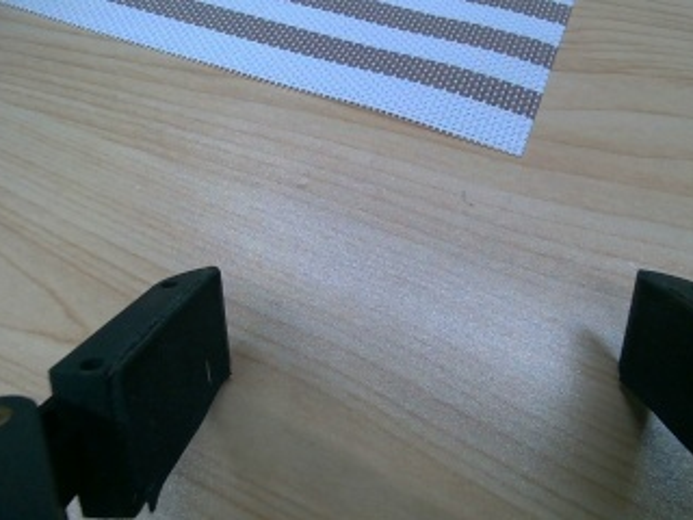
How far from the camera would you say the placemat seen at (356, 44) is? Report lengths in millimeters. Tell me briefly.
Around 150 millimetres.
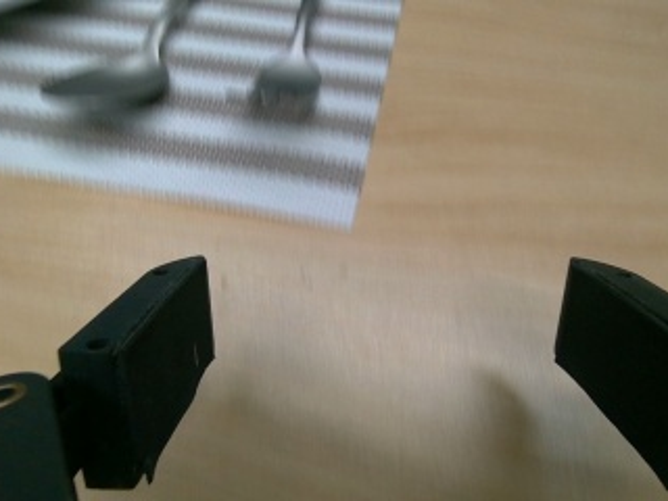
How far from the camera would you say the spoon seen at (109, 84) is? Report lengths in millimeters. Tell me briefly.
Around 160 millimetres.
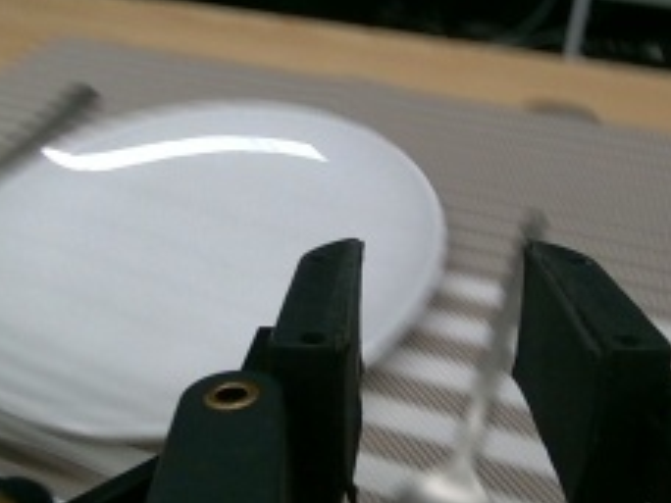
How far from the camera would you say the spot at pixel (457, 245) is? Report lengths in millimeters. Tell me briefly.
Around 278 millimetres.
